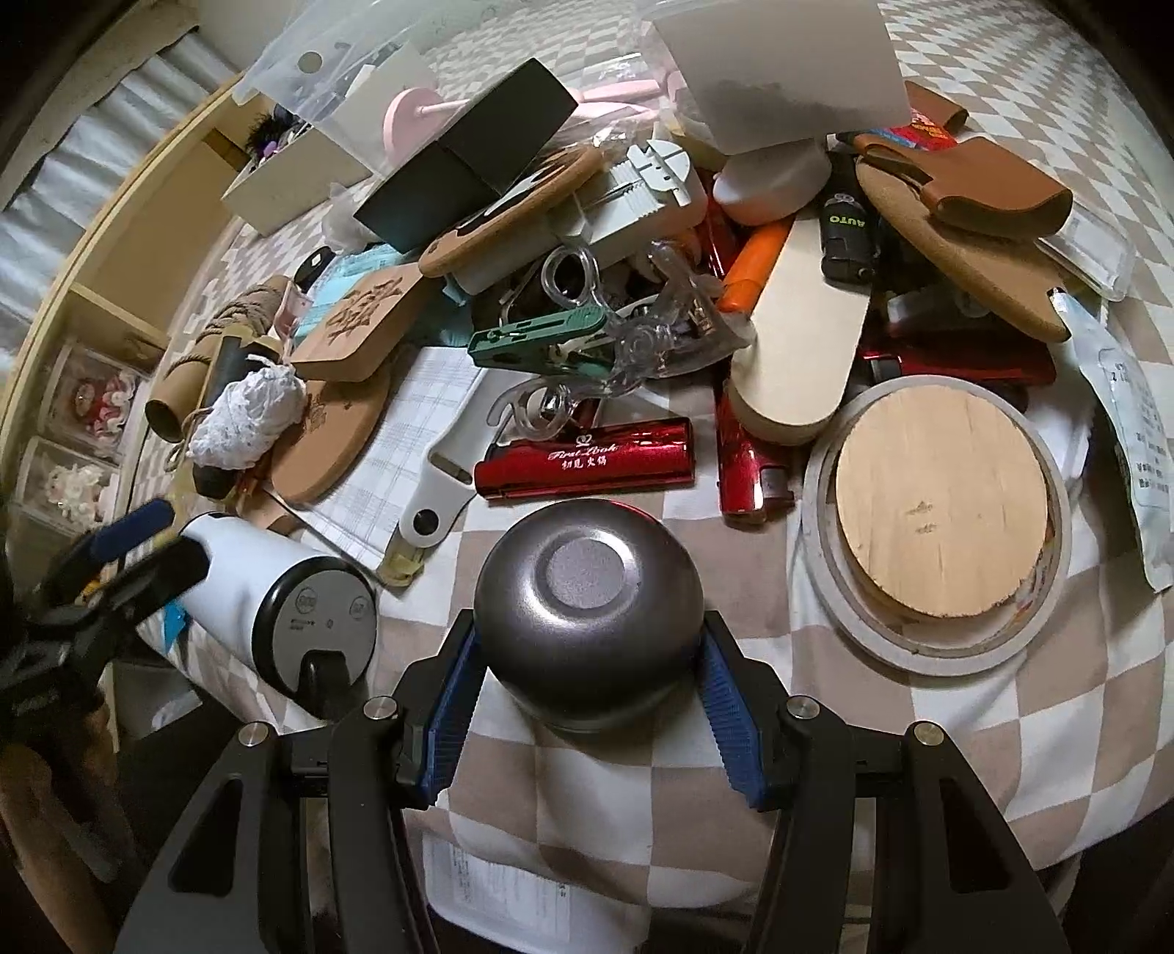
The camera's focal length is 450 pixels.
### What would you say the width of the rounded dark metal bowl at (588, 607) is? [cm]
5.1 cm

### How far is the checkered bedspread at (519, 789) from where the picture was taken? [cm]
12.8 cm

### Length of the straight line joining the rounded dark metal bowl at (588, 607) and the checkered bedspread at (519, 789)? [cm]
8.5 cm

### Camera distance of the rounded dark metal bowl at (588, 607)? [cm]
9.2 cm

